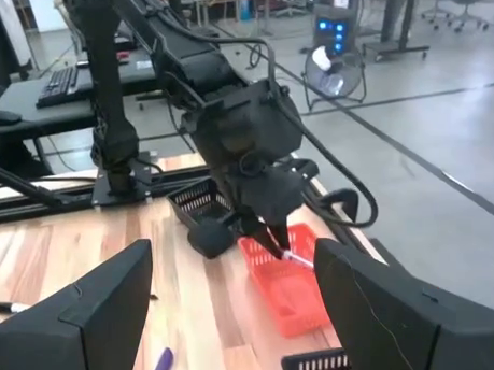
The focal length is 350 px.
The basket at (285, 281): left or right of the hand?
Right
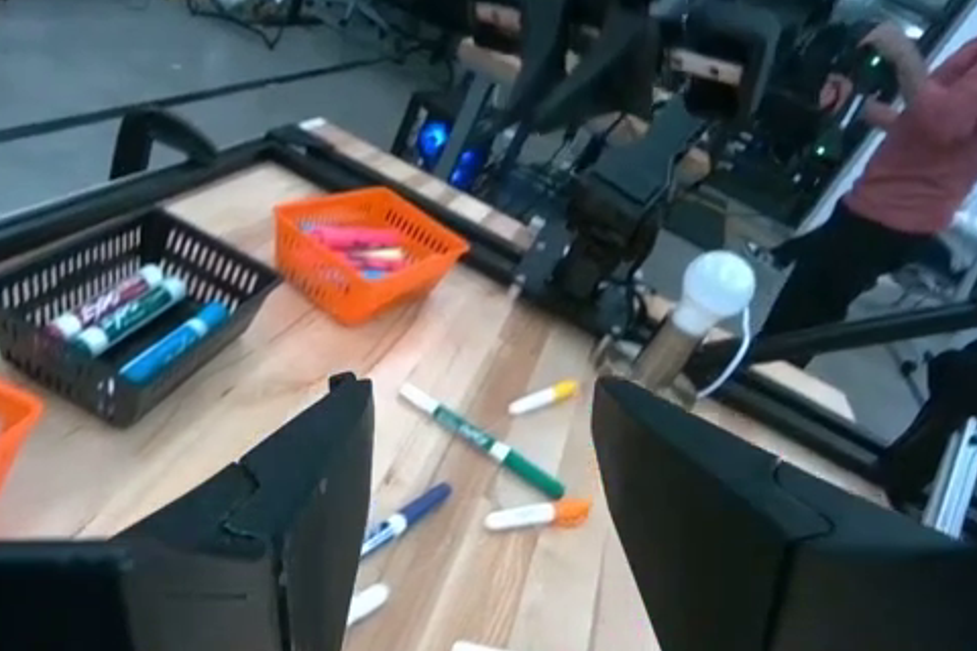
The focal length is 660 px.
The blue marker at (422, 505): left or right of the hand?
Left
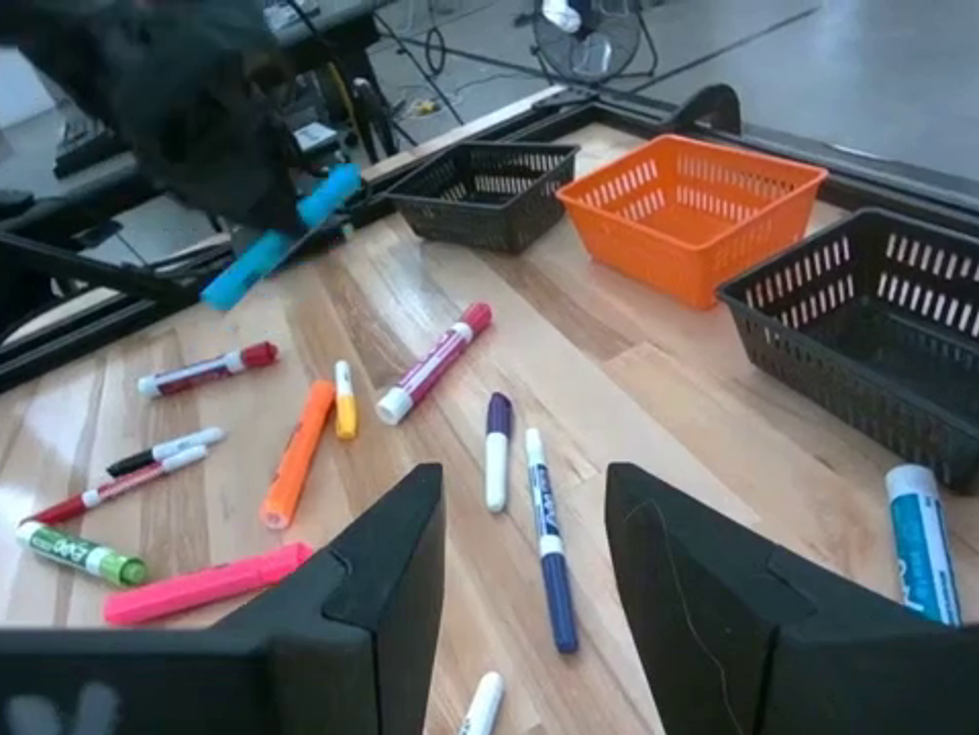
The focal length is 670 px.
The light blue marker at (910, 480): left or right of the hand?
Right
